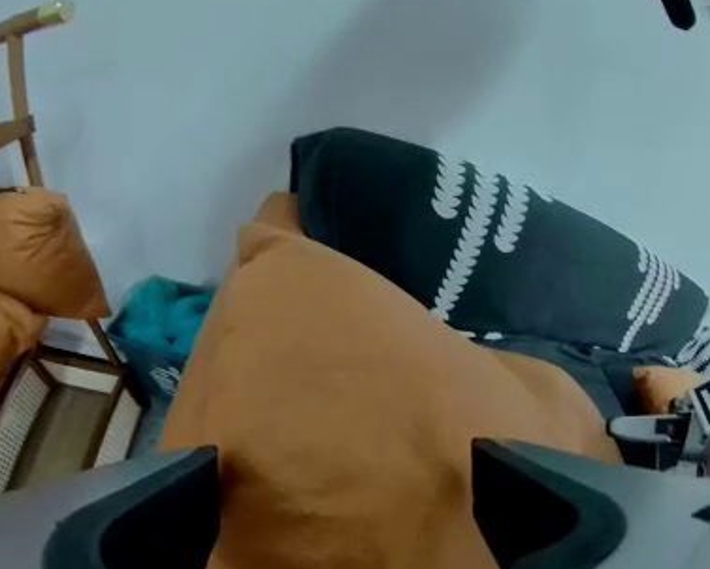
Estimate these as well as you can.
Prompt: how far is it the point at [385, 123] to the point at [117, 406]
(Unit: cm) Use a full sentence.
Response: Going straight from the point at [385, 123] to the point at [117, 406] covers 73.8 centimeters.

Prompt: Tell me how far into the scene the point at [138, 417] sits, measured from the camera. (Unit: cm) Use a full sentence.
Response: Along the camera's viewing axis, the point at [138, 417] is 55.8 centimeters out.

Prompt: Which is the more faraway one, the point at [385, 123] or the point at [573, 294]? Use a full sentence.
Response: Given the point at [385, 123] and the point at [573, 294], the farther one from the lens is the point at [573, 294].

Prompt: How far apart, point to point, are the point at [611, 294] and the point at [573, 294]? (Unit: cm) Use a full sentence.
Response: A string stretched from the point at [611, 294] to the point at [573, 294] would measure 13.2 centimeters.

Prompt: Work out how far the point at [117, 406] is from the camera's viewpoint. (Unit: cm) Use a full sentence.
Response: The point at [117, 406] appears at a camera distance of 46.7 centimeters.

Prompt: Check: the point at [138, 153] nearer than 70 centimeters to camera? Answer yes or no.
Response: Yes.

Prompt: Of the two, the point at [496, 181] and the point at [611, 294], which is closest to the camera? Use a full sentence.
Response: From the camera's viewpoint, the closer of the point at [496, 181] and the point at [611, 294] is the point at [496, 181].

